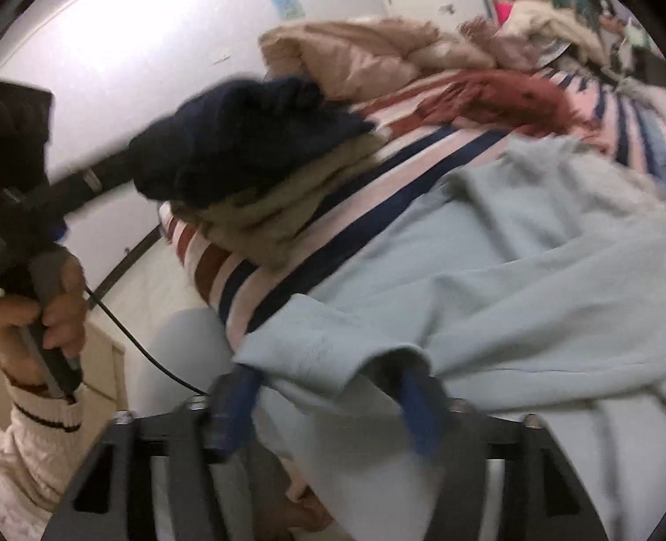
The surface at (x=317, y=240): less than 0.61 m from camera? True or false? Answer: true
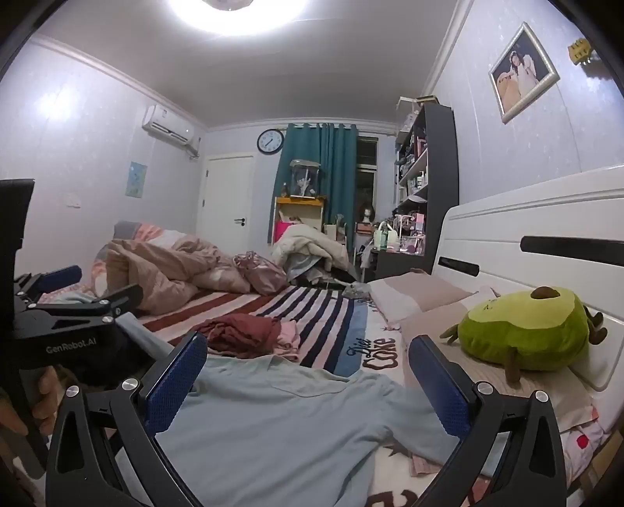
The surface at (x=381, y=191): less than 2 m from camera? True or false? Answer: false
